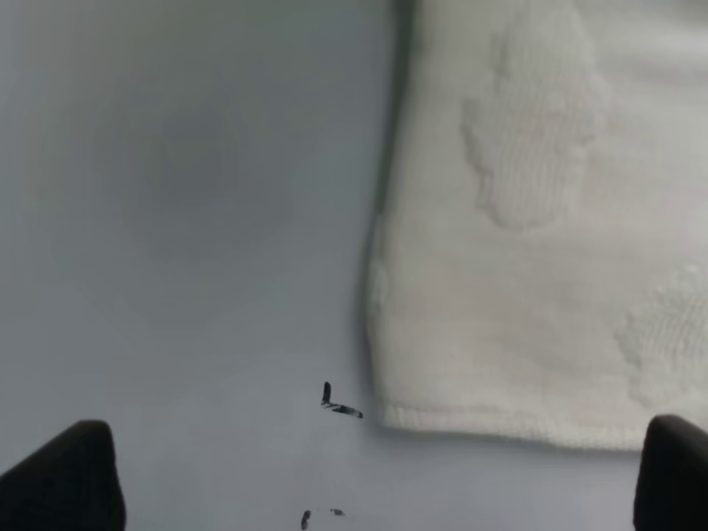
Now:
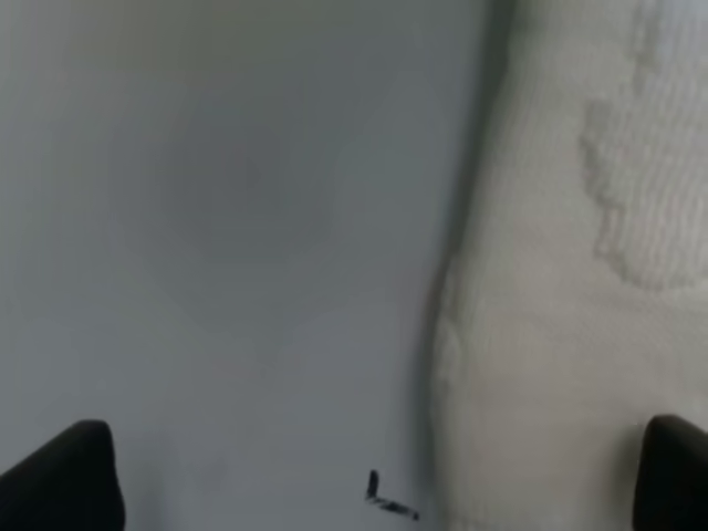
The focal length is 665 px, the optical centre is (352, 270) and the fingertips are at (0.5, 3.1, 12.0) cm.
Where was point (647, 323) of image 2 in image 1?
[514, 254]
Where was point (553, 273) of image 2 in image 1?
[449, 220]
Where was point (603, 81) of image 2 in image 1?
[473, 85]
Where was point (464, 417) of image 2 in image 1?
[391, 328]
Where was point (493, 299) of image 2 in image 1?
[408, 241]
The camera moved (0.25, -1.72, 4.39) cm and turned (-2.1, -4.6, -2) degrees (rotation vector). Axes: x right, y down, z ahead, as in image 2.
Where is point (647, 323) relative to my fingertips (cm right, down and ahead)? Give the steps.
In image 1: (514, 254)
Lens distortion: small
With the camera's turn undone = (514, 254) rotated by (2.1, 4.6, 2) degrees = (573, 236)
Disparity in y = 236 − 323 = -87 px
Pixels from centre = 236 − 270 = -34 px
Depth = (focal length × move down − pixels from centre × move ahead) ÷ disparity = (665 × (-1.72) − (-34) × 4.39) ÷ (-87) = (-1143.8 − (-149.26)) ÷ (-87) = -994.54 ÷ (-87) = 11.4 cm
Right of the camera = (x − centre x) × depth ÷ focal length = (647 − 352) × 11.4 ÷ 665 = 5.1 cm
Down from the camera = (y − centre y) × depth ÷ focal length = (323 − 270) × 11.4 ÷ 665 = 0.9 cm
Offset = (right, down, depth) − fingertips = (5.1, 0.9, 11.4) − (0.5, 3.1, 12.0) = (4.6, -2.2, -0.6) cm
Would the fingertips close on that exact spot? no
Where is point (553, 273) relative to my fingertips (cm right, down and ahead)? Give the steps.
In image 1: (449, 220)
Lens distortion: small
With the camera's turn undone = (449, 220) rotated by (2.1, 4.6, 2) degrees = (507, 199)
Disparity in y = 199 − 273 = -74 px
Pixels from centre = 199 − 270 = -71 px
Depth = (focal length × move down − pixels from centre × move ahead) ÷ disparity = (665 × (-1.72) − (-71) × 4.39) ÷ (-74) = (-1143.8 − (-311.69)) ÷ (-74) = -832.11 ÷ (-74) = 11.2 cm
Right of the camera = (x − centre x) × depth ÷ focal length = (553 − 352) × 11.2 ÷ 665 = 3.4 cm
Down from the camera = (y − centre y) × depth ÷ focal length = (273 − 270) × 11.2 ÷ 665 = 0.1 cm
Offset = (right, down, depth) − fingertips = (3.4, 0.1, 11.2) − (0.5, 3.1, 12.0) = (2.9, -3.0, -0.8) cm
Would the fingertips close on that exact spot? no
